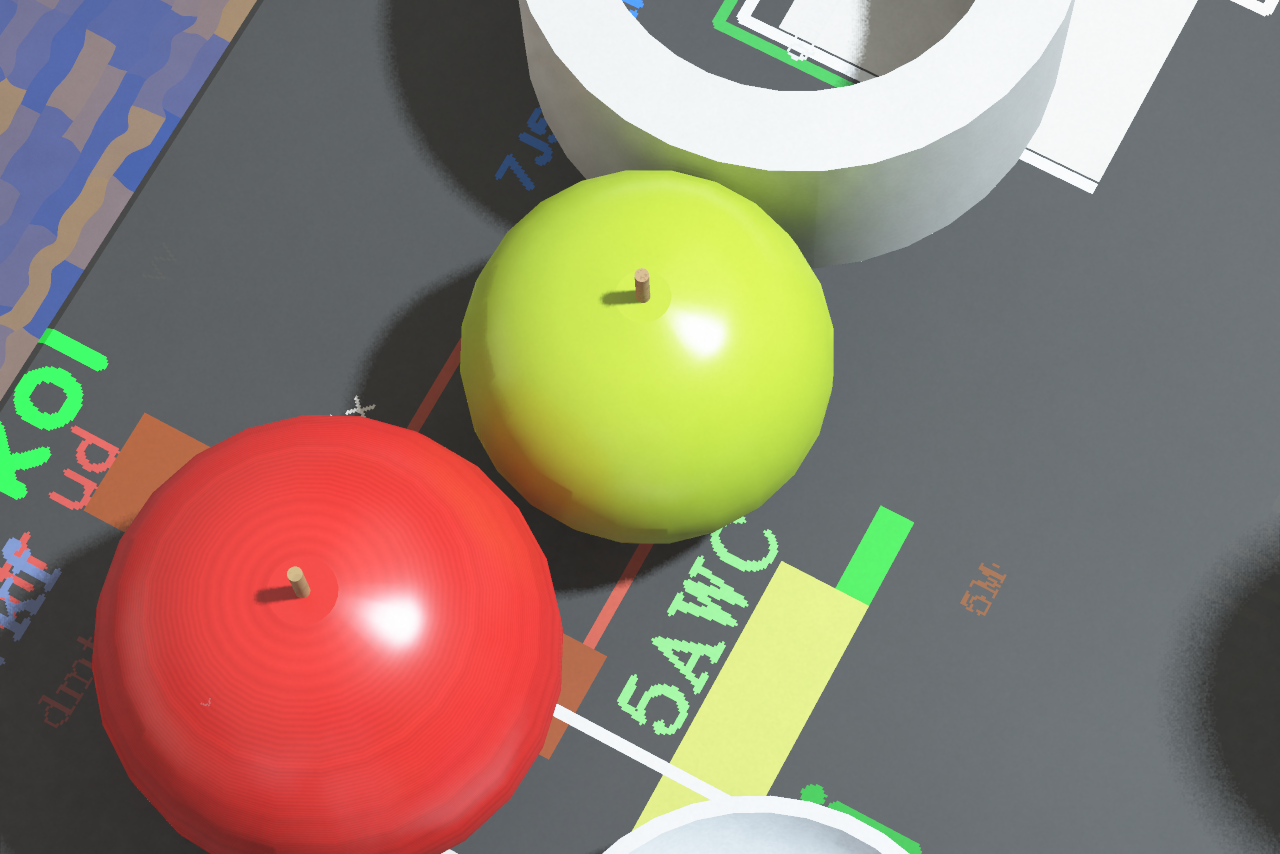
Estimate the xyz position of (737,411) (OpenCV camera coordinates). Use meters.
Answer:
(0.017, -0.003, 0.555)

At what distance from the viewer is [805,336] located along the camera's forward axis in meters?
0.564

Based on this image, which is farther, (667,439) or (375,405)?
(375,405)

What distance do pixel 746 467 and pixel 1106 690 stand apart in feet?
0.281

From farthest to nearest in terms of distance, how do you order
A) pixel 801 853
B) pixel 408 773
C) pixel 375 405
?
1. pixel 375 405
2. pixel 801 853
3. pixel 408 773

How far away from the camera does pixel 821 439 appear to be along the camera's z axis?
24.03 inches

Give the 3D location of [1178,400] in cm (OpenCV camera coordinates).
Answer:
(10.3, -0.5, 61.1)

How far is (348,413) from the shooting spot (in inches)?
24.19

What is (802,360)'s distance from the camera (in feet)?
1.849

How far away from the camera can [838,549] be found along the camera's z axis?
60.3 cm

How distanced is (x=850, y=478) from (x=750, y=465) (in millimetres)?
50

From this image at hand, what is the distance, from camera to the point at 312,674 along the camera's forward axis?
0.522 metres

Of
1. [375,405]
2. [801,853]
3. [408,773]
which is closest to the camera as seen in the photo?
[408,773]

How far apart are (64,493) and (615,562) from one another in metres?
0.106

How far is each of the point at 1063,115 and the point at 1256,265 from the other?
0.048 m

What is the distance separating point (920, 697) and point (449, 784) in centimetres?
10.3

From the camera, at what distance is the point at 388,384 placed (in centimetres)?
61.6

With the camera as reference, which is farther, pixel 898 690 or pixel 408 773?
pixel 898 690

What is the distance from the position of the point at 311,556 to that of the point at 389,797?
0.042 m

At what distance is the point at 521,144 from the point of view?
0.631 meters

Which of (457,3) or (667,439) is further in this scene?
(457,3)

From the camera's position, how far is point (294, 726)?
523mm

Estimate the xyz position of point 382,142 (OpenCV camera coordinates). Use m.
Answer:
(-0.051, -0.056, 0.632)
